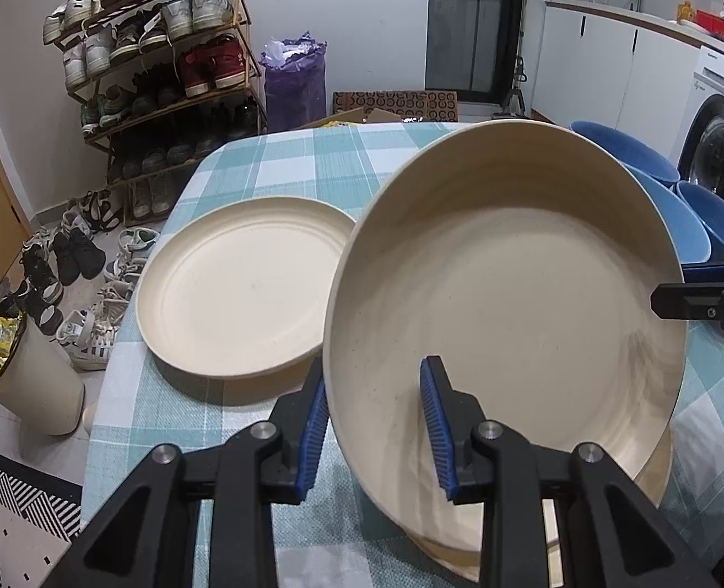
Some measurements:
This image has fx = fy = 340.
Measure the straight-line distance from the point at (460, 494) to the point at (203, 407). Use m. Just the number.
0.187
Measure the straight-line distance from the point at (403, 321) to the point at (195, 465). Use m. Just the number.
0.092
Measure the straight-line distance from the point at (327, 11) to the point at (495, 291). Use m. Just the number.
1.240
